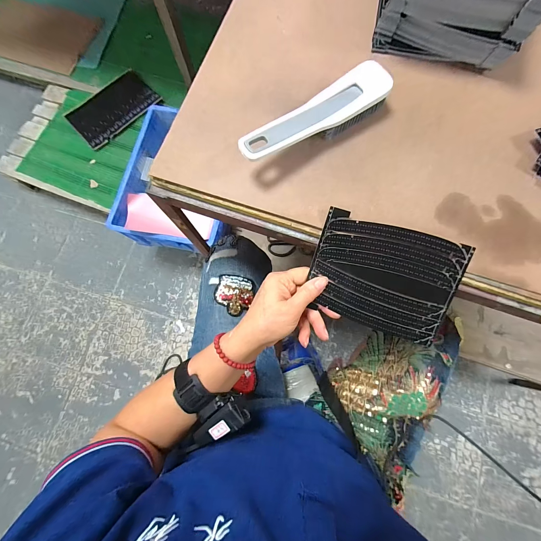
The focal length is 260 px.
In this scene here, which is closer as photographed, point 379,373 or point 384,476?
point 384,476

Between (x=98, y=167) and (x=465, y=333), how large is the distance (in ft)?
4.66

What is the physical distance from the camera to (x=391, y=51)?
345mm

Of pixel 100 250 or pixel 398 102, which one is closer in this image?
pixel 398 102

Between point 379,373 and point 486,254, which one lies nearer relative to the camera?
point 486,254

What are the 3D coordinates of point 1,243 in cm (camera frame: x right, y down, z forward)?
(-122.9, -12.4, 118.7)

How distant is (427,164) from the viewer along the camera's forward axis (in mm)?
318

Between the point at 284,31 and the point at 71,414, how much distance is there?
53.48 inches

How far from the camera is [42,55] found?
3.889 feet

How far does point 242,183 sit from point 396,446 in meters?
0.46

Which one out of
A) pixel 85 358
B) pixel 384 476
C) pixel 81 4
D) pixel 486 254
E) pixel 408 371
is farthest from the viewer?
pixel 81 4

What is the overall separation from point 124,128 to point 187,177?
1044 millimetres

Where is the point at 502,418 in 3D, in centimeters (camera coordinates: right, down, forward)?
(81.2, 51.7, 90.7)

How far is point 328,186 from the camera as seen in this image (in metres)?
0.31

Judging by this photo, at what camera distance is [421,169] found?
0.32 metres

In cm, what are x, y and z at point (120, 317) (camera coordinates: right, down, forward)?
(-60.9, 19.2, 105.3)

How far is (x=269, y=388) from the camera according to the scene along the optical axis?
1.543ft

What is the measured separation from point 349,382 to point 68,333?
113.3 centimetres

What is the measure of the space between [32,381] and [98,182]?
2.770 ft

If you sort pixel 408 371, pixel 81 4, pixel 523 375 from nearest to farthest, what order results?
1. pixel 408 371
2. pixel 523 375
3. pixel 81 4

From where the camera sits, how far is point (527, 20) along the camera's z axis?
0.917ft

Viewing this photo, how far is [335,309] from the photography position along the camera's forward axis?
30.7 centimetres

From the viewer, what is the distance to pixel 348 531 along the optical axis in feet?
0.65
